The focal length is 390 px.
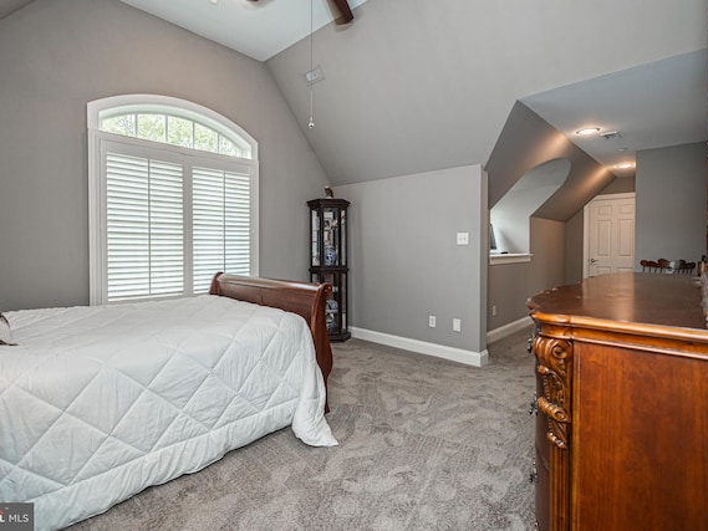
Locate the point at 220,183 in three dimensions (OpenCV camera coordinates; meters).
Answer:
(-1.33, -0.82, 3.81)

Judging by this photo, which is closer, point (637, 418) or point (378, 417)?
point (637, 418)

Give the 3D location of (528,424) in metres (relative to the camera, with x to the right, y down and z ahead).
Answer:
(1.10, 1.01, 2.46)

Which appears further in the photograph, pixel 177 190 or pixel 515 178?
pixel 515 178

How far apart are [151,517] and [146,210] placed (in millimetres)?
2468

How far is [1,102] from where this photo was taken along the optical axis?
2619 millimetres

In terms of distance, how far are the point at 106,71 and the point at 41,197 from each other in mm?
1141

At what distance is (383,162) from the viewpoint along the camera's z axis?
4.31 meters

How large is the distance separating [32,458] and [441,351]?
336 cm

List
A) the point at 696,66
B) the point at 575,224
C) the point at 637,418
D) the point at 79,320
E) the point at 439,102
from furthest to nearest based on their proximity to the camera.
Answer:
the point at 575,224 → the point at 439,102 → the point at 696,66 → the point at 79,320 → the point at 637,418

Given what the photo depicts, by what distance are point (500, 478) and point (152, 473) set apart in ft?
5.40

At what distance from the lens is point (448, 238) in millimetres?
3961

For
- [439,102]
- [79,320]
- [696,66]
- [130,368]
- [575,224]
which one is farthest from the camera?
[575,224]

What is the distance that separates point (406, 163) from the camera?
13.7 feet

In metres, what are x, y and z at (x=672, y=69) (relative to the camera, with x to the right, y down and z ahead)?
(2.16, -1.34, 2.67)

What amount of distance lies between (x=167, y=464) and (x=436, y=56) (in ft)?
10.9

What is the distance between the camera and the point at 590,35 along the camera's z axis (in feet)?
8.38

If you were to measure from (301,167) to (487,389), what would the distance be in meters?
3.14

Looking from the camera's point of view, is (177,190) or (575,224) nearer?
(177,190)

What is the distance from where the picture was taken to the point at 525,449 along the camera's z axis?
7.07ft

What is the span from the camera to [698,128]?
4.07 m

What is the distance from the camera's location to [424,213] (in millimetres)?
4146

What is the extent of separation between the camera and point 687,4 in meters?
2.23
